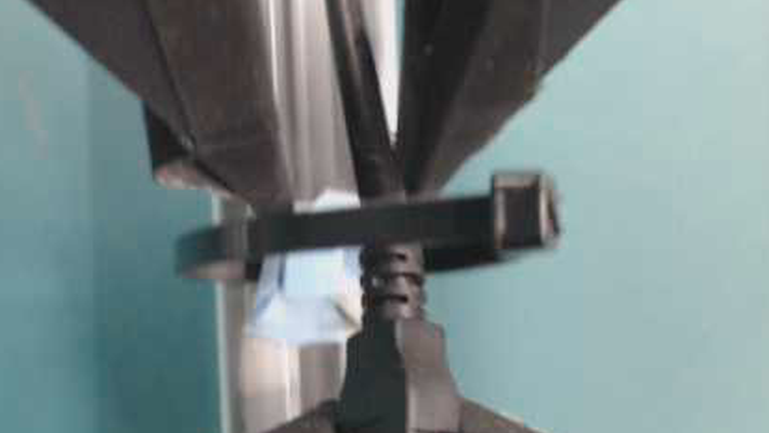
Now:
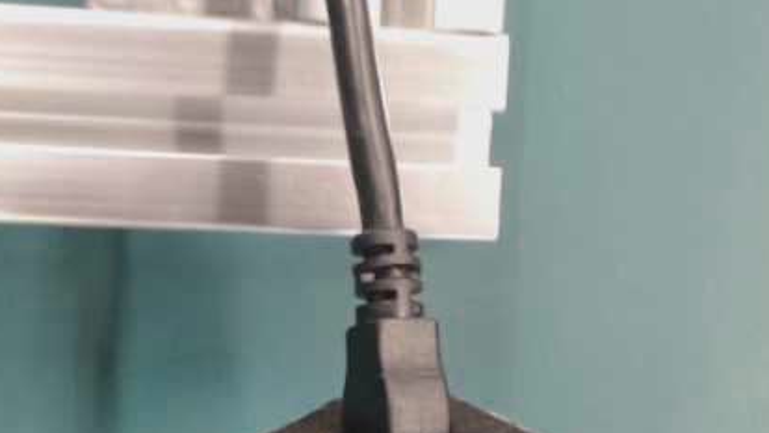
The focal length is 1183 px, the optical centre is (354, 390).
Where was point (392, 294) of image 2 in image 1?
moved
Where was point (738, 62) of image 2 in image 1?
out of view
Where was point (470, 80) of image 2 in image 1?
out of view
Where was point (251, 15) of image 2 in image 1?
out of view
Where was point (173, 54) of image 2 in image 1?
out of view
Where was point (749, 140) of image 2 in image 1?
out of view
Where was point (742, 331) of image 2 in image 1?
out of view
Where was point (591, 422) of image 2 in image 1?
out of view
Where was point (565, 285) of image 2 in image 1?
out of view
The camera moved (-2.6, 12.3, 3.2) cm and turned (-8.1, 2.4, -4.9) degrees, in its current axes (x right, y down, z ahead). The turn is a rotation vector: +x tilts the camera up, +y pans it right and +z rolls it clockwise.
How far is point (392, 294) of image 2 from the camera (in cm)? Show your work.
Match in image 1: it moved, so can't triangulate
Depth ≈ 13.4 cm
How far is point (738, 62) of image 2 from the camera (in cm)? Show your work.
Match in image 1: out of view, so can't triangulate
Depth ≈ 20.8 cm
